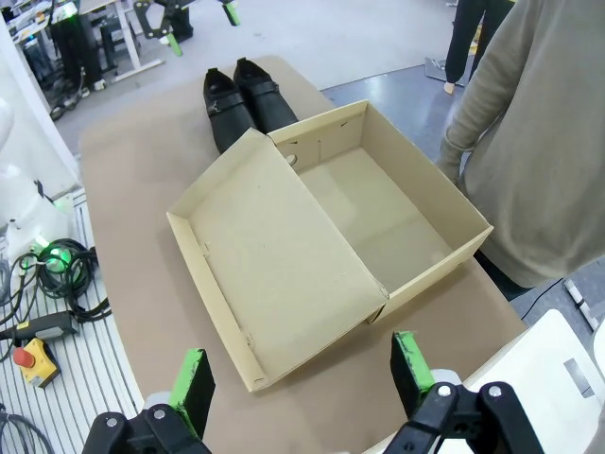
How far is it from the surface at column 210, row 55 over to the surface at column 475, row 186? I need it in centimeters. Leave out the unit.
265.5
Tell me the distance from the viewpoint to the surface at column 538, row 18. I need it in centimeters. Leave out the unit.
35.6
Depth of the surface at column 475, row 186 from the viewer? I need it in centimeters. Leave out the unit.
65.6
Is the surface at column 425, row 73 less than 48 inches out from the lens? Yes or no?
no
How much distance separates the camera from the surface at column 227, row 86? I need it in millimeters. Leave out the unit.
686
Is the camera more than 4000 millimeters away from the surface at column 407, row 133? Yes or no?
no
